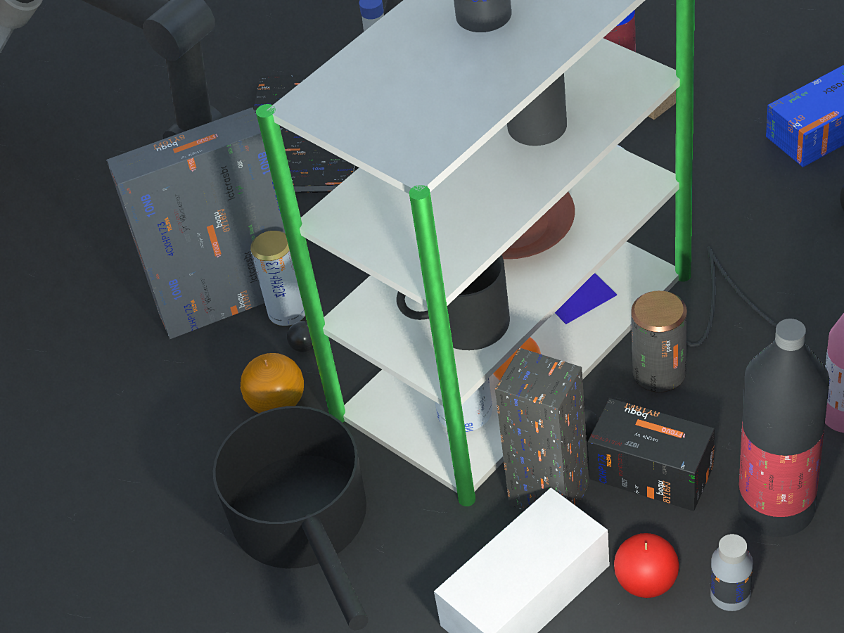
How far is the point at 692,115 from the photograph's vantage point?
198.6 cm

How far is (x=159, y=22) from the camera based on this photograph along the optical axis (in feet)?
6.587

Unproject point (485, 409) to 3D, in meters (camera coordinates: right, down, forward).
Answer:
(0.077, 0.113, 2.037)

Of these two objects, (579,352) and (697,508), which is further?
(579,352)

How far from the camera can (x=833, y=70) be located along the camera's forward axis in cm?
234.3

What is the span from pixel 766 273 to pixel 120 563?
35.44 inches

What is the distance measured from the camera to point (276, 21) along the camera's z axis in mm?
2653

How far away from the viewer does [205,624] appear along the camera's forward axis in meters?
1.926

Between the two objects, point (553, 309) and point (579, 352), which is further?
point (579, 352)

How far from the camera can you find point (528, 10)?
1.789 meters

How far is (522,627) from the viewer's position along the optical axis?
183.5 centimetres

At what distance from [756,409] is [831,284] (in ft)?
1.476

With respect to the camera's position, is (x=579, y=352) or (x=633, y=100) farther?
(x=579, y=352)

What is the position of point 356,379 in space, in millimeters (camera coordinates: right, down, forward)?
(-84, 80, 2145)

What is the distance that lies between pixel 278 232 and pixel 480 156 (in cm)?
36.4

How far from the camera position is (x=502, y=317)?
1.910 m

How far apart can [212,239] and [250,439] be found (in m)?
0.279
